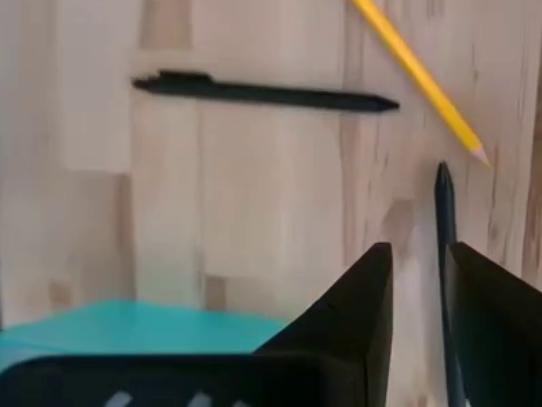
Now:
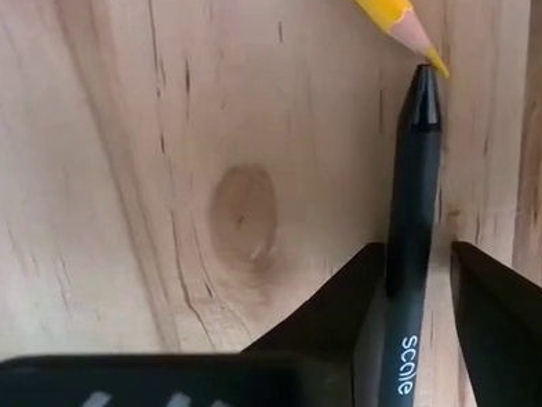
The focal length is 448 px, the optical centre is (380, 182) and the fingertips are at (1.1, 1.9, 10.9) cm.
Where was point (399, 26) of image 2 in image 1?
[476, 152]
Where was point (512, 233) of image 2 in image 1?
[522, 244]
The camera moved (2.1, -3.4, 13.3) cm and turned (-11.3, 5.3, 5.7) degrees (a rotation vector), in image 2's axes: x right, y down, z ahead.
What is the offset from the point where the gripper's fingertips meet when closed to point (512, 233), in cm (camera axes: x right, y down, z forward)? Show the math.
In image 1: (522, 244)
Lens distortion: small
Corrected for the turn = (522, 244) rotated by (11.3, -5.3, -5.7) degrees = (478, 143)
Parallax in y = 143 - 233 = -90 px
Pixels from centre = 143 - 182 = -39 px
Depth = (focal length × move down - pixels from centre × move ahead) / parallax = (448 × (-3.4) - (-39) × 13.3) / (-90) = (-1523.2 - (-518.7)) / (-90) = -1004.5 / (-90) = 11.2 cm
Right of the camera = (x - centre x) × depth / focal length = (512 - 380) × 11.2 / 448 = 3.3 cm
Down from the camera = (y - centre y) × depth / focal length = (233 - 182) × 11.2 / 448 = 1.3 cm
From the fingertips = (right, down, depth) - fingertips = (3.3, 1.3, 11.2) - (1.1, 1.9, 10.9) = (2.2, -0.6, 0.3) cm
Is that point where the fingertips would close? maybe
